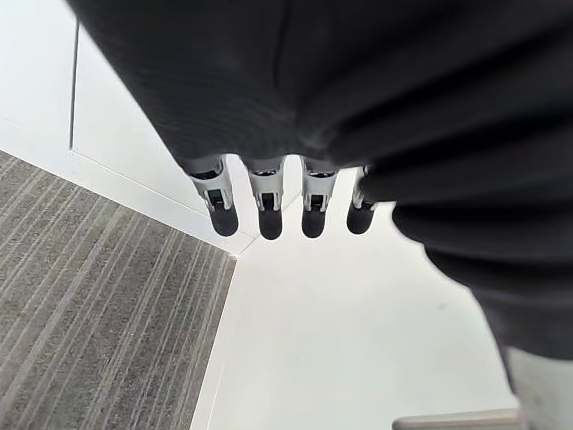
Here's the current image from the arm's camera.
The picture puts point (122, 209) at a depth of 65.8 cm.
The picture puts the floor at pixel (73, 301) at a depth of 53.8 cm.
The picture puts point (80, 106) at a depth of 50.8 cm.
The picture puts point (275, 190) at a depth of 15.1 cm.
The picture puts point (502, 326) at a depth of 6.5 cm.
The picture puts point (388, 313) at a depth of 27.7 cm.
The z-distance from the camera to point (314, 292) is 40.3 cm.
Measured from the camera, point (334, 355) is 31.9 cm away.
